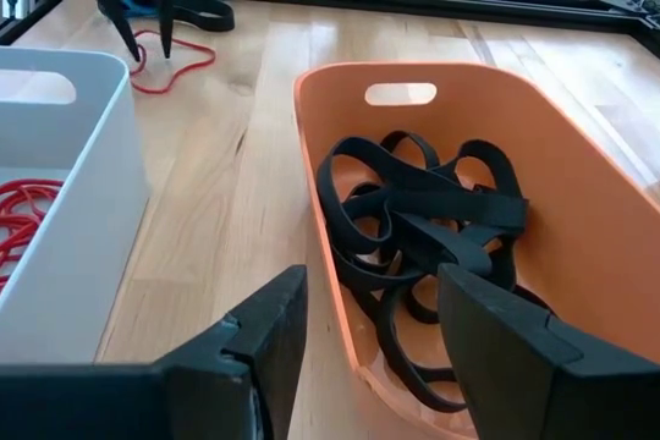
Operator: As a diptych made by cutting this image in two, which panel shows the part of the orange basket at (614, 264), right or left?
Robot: right
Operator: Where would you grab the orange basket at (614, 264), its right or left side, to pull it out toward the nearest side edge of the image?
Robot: right
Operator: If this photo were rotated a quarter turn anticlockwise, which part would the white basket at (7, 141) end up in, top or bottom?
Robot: bottom
